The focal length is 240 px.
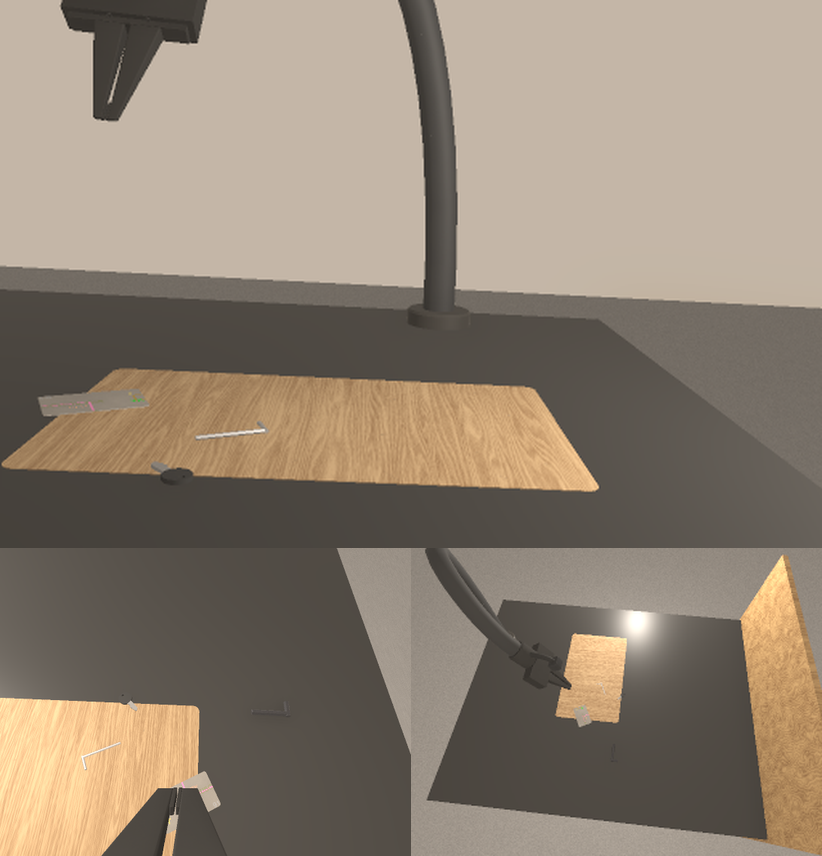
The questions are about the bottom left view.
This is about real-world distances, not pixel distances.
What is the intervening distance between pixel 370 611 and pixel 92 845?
5.804 feet

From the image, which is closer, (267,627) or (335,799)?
(335,799)

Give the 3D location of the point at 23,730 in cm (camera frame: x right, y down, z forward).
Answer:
(-28.3, 4.4, 37.3)

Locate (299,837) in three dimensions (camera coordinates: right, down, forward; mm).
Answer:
(134, 193, 338)

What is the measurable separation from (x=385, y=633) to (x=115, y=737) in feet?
5.26

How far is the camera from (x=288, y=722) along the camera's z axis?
41.5 centimetres

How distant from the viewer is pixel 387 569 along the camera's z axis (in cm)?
163.7

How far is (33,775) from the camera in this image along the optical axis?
346 mm

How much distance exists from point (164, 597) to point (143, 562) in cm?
12.3

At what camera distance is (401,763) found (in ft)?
1.31

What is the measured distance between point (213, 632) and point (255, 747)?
24.7 centimetres

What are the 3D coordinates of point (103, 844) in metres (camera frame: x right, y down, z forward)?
(-0.135, 0.189, 0.316)

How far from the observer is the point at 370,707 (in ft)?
1.45

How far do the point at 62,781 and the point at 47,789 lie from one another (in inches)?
0.86

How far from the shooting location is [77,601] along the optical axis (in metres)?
0.49

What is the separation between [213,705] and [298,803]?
0.664ft

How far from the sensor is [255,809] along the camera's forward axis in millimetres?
350

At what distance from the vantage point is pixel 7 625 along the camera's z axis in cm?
45.7

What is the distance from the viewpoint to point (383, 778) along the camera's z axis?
38.5 centimetres
